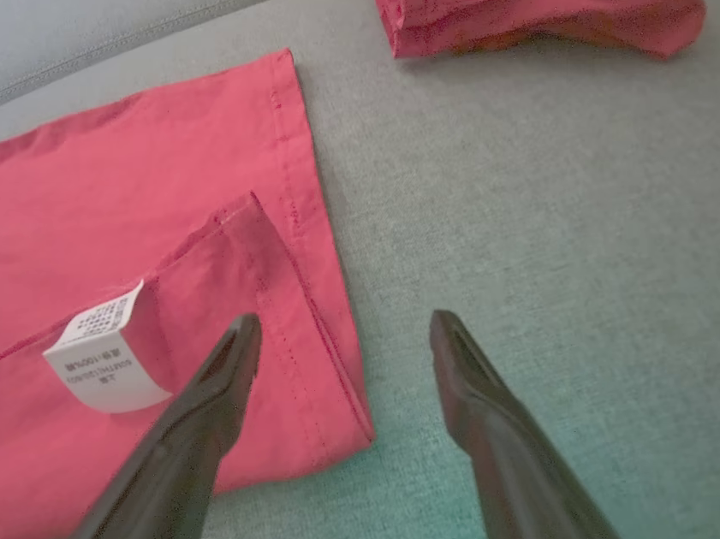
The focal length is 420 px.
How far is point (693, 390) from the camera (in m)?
0.12
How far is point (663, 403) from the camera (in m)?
0.12
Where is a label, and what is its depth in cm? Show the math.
Location: (103, 361)
Opposite edges: (91, 308), (116, 412)
Size in the image = sqrt((116 - 91)^2 + (412 - 308)^2) = 107 px
True size: about 3.6 cm
Depth = focal length * true size / size in the image = 420 * 3.6 / 107 = 14.1 cm
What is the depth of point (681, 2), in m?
0.18
